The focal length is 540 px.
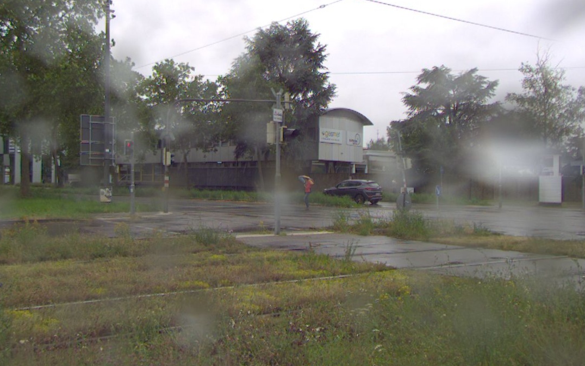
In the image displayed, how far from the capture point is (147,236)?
1140 centimetres

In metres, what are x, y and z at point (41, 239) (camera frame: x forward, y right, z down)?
(9.62, -4.77, 1.05)

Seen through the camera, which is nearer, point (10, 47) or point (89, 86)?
point (89, 86)

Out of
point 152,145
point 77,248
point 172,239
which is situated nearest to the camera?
point 77,248

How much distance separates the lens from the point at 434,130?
5169 cm

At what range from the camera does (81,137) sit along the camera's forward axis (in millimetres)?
27315

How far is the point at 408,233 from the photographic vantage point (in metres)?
14.9

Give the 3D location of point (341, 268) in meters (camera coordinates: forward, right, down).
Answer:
(8.89, 0.76, 1.32)

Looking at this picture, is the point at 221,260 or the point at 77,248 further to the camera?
the point at 77,248

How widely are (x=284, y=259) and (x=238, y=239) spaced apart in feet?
10.3

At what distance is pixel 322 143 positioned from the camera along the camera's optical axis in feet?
198

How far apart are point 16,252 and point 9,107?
2572 centimetres

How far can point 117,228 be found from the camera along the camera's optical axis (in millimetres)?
11311

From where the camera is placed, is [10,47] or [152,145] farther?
[152,145]

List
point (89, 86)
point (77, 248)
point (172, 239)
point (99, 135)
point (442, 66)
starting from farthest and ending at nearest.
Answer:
point (442, 66)
point (89, 86)
point (99, 135)
point (172, 239)
point (77, 248)

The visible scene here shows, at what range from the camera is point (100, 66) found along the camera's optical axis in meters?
31.6

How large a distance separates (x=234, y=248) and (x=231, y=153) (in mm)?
57610

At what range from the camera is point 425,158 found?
52.5m

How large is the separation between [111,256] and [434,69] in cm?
7705

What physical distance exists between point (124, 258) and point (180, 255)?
1031mm

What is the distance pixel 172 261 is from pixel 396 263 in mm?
3795

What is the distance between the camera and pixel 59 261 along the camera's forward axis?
8235 mm

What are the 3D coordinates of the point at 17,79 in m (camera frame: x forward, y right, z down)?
(31.61, -17.35, -6.32)
